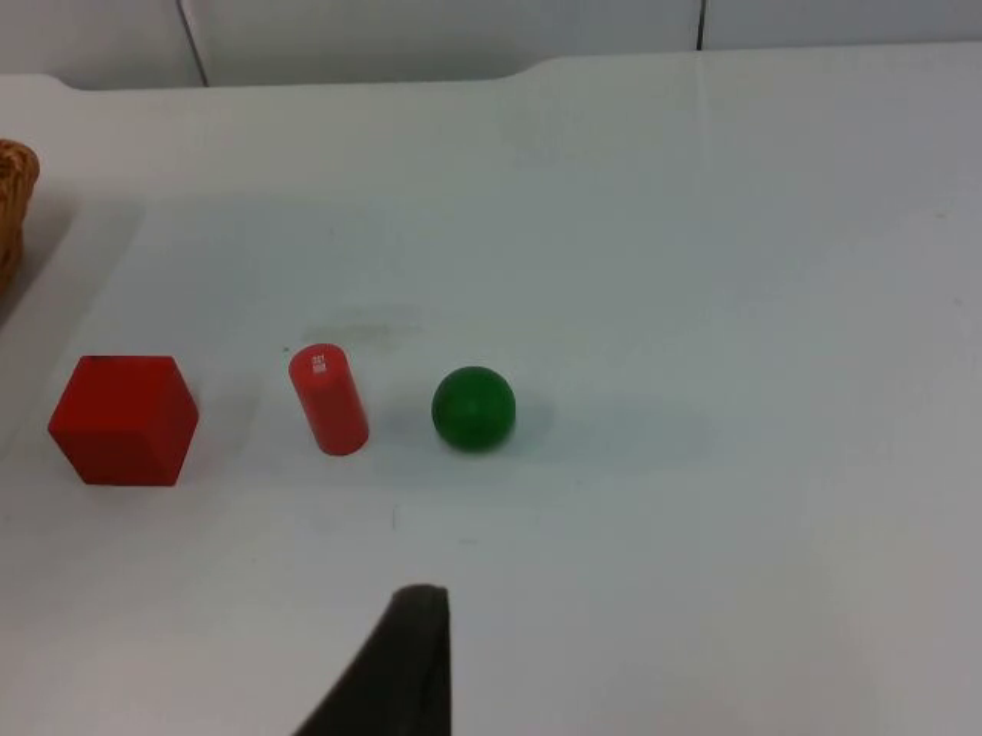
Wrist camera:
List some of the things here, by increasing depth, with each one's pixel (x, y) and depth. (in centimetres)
- red cylinder: [321, 377]; 45.0 cm
- red cube: [117, 420]; 45.5 cm
- green ball: [473, 410]; 46.2 cm

